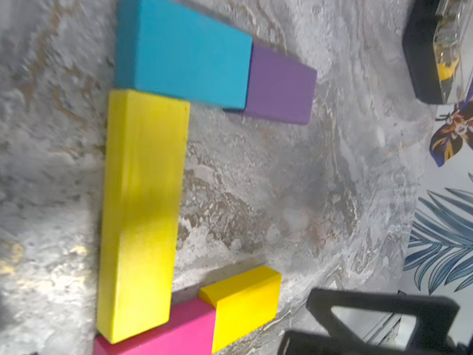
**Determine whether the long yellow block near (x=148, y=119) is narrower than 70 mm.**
yes

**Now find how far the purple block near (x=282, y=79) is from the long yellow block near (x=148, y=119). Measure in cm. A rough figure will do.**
around 8 cm

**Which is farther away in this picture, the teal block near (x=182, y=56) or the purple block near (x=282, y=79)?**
the purple block

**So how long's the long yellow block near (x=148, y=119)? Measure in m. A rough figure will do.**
around 0.09 m

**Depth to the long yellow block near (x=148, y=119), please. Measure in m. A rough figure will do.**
around 0.11 m

